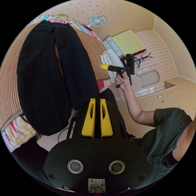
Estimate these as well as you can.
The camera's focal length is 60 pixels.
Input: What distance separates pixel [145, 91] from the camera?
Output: 1.79 m
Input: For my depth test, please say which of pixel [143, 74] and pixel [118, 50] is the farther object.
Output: Pixel [143, 74]
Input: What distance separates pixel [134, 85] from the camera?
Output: 1.89 m
